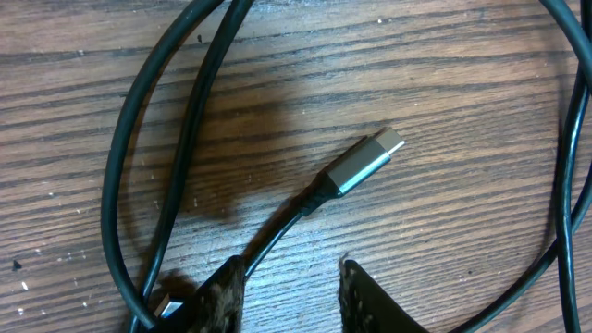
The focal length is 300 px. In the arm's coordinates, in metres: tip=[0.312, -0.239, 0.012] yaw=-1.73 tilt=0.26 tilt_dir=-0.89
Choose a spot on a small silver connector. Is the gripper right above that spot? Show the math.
Small silver connector: pixel (366, 156)
Spot straight below the gripper: (284, 241)
Offset right in the picture ~ 0.027 m
Offset up in the picture ~ 0.035 m
Picture right, in the arm's axes = (cos(yaw), sin(yaw)) = (cos(-1.73), sin(-1.73)) = (-0.159, -0.987)
Picture up, in the arm's axes = (-sin(yaw), cos(yaw)) = (0.987, -0.159)
Move = offset right * picture right + offset up * picture up = 0.027 * (-0.159, -0.987) + 0.035 * (0.987, -0.159) = (0.030, -0.032) m
Target = tip + move = (0.312, -0.239) + (0.030, -0.032) = (0.342, -0.271) m
Distance to move = sqrt(0.030**2 + (-0.032)**2) = 0.044 m
Lined up (within 0.02 m)? 0.044 >= 0.02, so no
